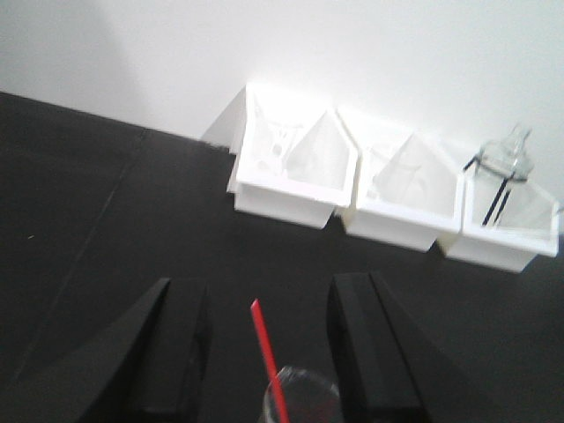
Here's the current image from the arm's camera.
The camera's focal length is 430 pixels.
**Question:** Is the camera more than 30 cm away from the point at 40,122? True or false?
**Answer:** true

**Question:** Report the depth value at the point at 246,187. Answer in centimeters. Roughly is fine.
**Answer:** 56

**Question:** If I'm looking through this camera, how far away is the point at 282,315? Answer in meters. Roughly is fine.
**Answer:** 0.43

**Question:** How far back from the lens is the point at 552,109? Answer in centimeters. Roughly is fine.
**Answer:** 77

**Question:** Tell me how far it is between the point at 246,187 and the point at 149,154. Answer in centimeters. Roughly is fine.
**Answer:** 18

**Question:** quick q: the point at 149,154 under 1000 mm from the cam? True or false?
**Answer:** true

